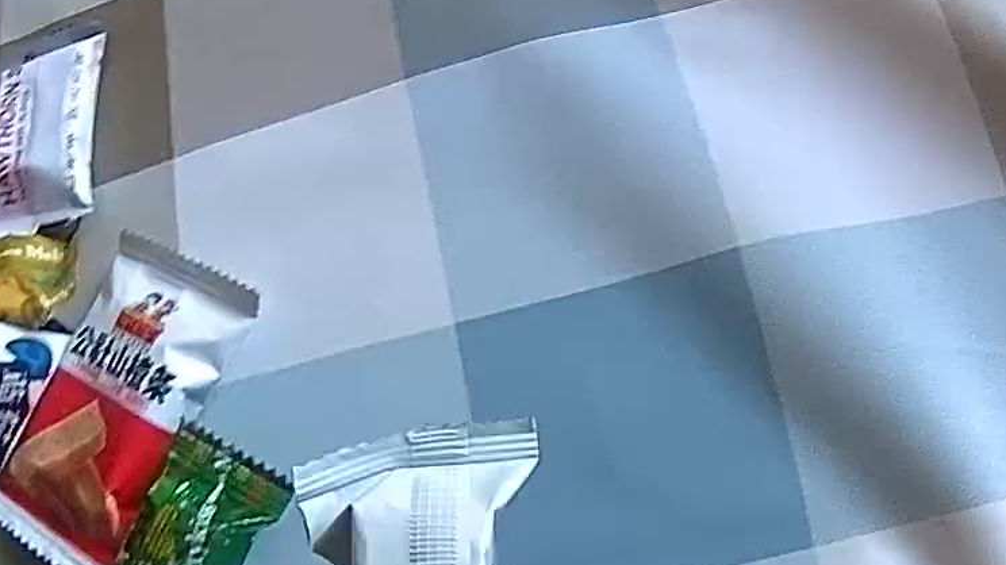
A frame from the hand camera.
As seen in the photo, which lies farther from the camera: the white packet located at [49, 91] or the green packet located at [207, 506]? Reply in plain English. Of the white packet located at [49, 91] and the green packet located at [207, 506], the camera is farther from the white packet.
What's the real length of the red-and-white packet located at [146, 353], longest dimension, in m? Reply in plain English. The estimate for the length of the red-and-white packet located at [146, 353] is 0.078 m.
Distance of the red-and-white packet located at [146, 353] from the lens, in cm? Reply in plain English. The camera sees the red-and-white packet located at [146, 353] at a depth of 22.4 cm.
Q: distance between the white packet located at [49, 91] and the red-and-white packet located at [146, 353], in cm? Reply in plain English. distance from the white packet located at [49, 91] to the red-and-white packet located at [146, 353] is roughly 8.8 cm
